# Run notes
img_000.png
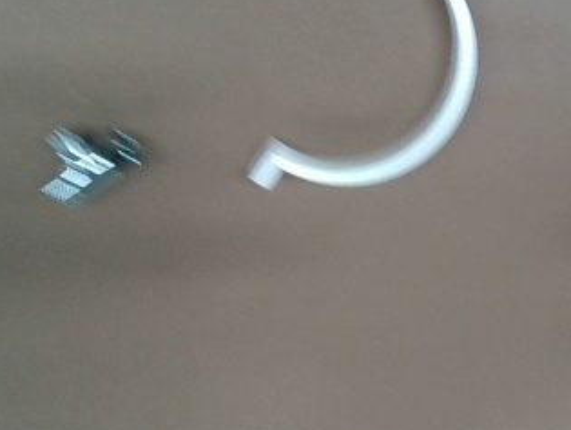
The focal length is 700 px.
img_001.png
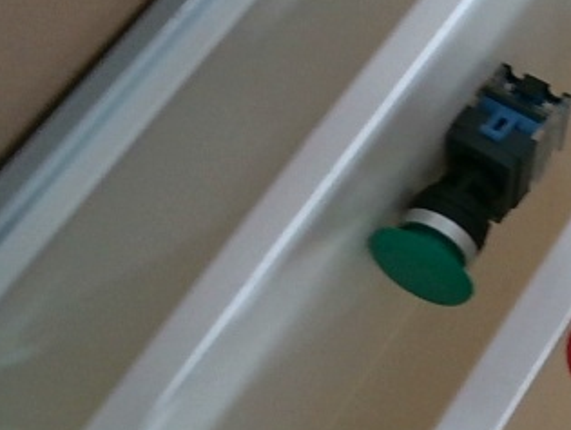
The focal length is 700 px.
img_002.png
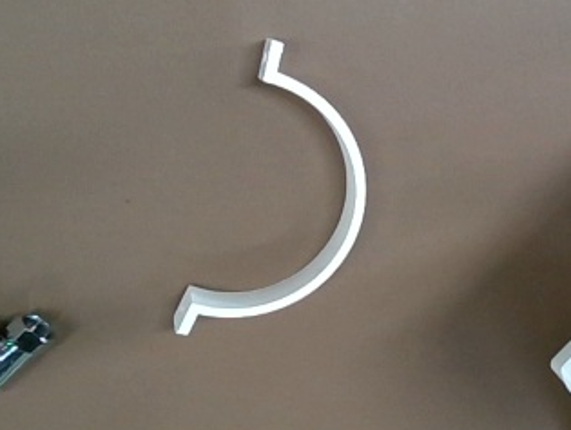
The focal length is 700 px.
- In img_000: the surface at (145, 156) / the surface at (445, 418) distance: 29 cm
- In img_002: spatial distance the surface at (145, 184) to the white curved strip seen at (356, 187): 13 cm
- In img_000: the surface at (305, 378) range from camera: 52 cm
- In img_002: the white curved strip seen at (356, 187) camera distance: 46 cm
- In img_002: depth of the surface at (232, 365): 49 cm
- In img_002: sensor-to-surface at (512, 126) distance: 48 cm
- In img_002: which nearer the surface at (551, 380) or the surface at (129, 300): the surface at (129, 300)
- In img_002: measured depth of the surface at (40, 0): 41 cm
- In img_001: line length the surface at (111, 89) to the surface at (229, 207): 5 cm
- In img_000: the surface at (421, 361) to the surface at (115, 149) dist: 26 cm
